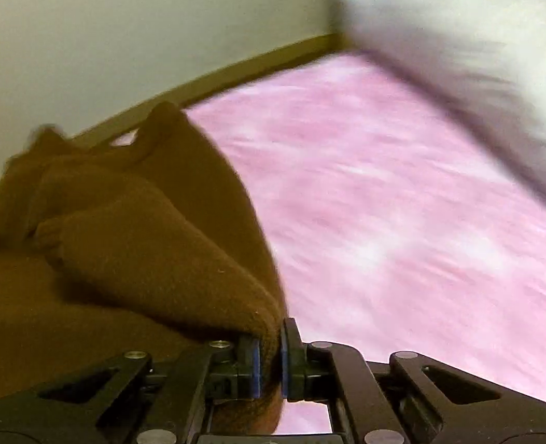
pixel [294, 424]/pixel [115, 78] farther from lens: pixel [115, 78]
pixel [279, 80]/pixel [35, 113] farther from lens: pixel [35, 113]
pixel [515, 178]/pixel [179, 55] farther from lens: pixel [179, 55]
pixel [544, 239] z-depth: 33.6 cm
estimated 3D distance, pixel [179, 55] to pixel [115, 78]: 20.1 cm
measured distance pixel [279, 80] to pixel [35, 113]: 81.0 cm
